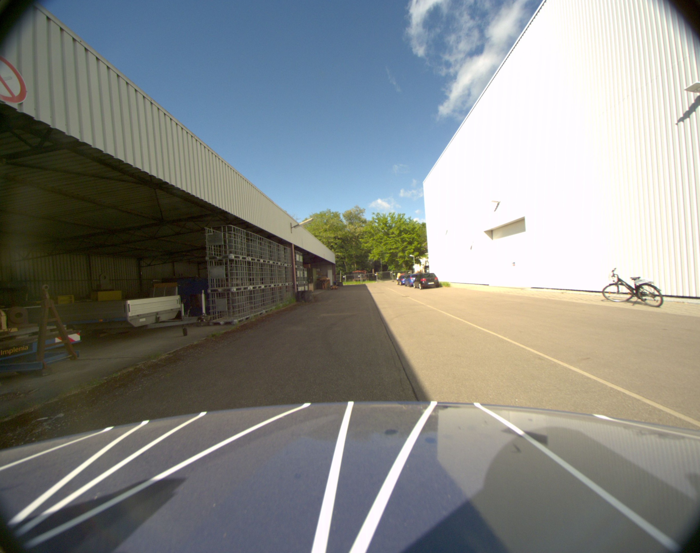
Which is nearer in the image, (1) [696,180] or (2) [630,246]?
(1) [696,180]

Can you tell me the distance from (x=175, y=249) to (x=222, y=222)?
28.4 feet

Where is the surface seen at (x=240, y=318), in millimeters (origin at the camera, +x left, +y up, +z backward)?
(4481, -1591, -9960)

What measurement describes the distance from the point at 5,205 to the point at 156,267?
14993 mm

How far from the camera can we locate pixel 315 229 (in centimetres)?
5197

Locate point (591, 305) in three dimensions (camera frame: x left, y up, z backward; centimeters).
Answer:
(-865, -95, -884)

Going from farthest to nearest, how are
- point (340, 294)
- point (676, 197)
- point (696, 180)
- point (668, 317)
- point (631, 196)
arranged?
point (340, 294) → point (631, 196) → point (676, 197) → point (696, 180) → point (668, 317)

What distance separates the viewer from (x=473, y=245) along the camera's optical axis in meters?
21.5

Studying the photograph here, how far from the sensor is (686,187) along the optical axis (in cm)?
735

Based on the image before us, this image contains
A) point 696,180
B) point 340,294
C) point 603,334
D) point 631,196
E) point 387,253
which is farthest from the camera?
point 387,253

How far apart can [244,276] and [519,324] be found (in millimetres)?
9533

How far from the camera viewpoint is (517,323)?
7452 millimetres

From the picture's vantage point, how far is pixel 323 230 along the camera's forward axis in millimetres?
50004

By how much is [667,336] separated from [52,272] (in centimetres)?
2672

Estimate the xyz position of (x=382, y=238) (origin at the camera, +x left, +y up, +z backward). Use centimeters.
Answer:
(-667, 875, -5250)

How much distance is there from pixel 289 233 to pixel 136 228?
315 inches

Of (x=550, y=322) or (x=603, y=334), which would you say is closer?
(x=603, y=334)

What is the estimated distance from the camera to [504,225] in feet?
55.0

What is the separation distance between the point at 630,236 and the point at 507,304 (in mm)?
4643

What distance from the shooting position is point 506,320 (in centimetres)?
795

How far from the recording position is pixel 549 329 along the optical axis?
6487 mm

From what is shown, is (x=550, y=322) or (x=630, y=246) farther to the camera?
(x=630, y=246)

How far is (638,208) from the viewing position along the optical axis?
341 inches
